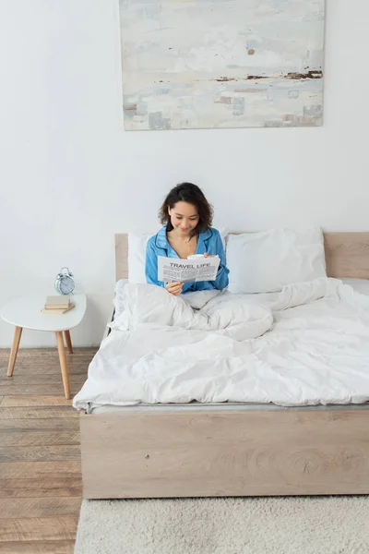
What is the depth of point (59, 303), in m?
2.994
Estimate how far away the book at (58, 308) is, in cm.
295.9
